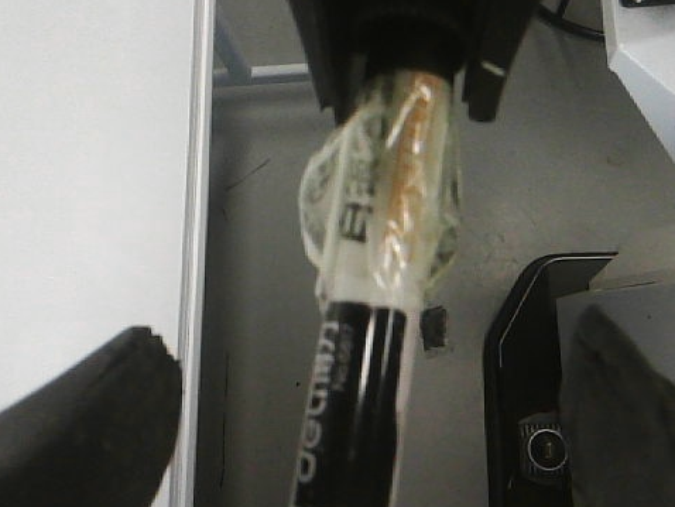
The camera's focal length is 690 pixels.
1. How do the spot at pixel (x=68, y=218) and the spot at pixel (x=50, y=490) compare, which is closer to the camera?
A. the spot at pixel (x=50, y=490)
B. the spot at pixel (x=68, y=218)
A
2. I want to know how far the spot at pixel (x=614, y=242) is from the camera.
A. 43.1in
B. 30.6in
A
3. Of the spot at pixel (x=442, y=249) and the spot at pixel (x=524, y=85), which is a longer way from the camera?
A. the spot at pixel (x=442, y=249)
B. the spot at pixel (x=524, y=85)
B
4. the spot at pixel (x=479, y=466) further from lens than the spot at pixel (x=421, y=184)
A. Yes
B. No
A
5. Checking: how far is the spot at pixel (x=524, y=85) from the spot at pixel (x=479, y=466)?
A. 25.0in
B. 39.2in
A
